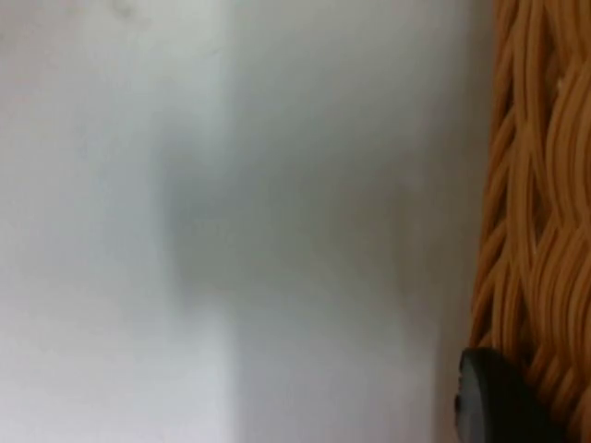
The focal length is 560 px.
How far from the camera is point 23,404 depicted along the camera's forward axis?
13.0 cm

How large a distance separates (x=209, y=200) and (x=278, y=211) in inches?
0.66

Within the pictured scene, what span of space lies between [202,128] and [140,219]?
0.081 ft

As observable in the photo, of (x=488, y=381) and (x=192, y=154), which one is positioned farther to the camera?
(x=192, y=154)

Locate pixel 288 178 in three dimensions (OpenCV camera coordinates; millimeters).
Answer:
(-3, -13, 135)

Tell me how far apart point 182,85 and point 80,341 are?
0.06m

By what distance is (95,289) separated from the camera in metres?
0.13

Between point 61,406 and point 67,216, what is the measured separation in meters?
0.04

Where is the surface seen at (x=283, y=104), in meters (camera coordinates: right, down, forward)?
(-0.004, -0.029, 0.131)

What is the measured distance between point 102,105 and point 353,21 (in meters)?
0.06

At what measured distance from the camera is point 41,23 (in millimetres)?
112

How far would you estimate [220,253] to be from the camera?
0.14 meters

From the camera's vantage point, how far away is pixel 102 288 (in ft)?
0.43

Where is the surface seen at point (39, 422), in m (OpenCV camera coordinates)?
(-0.060, 0.044, 0.132)

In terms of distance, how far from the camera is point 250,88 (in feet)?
0.42

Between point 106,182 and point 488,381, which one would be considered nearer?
point 488,381

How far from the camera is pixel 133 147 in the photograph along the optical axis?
124 millimetres

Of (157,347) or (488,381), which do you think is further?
(157,347)

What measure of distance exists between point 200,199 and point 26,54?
1.78 inches

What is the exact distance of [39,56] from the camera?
0.11m

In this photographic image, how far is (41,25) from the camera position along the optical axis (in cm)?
11.2
